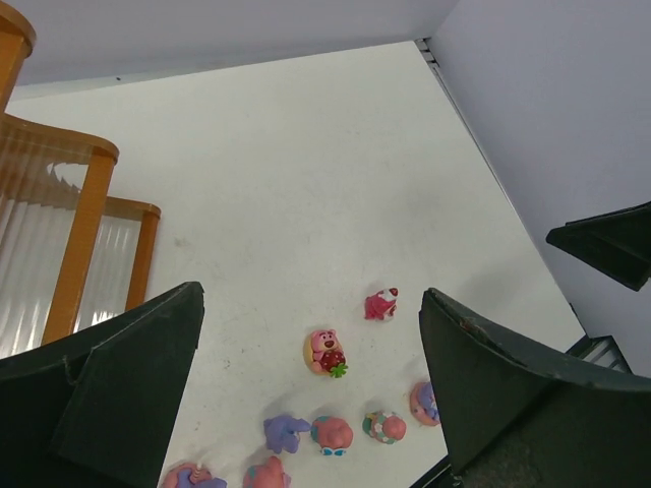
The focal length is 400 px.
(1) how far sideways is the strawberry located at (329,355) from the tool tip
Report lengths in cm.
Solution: right 1.0 cm
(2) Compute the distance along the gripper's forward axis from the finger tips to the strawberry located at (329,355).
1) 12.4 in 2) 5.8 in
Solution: 2)
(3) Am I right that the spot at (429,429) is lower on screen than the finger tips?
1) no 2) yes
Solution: 2)
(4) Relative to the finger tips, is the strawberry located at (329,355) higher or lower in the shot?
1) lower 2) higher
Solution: 1)
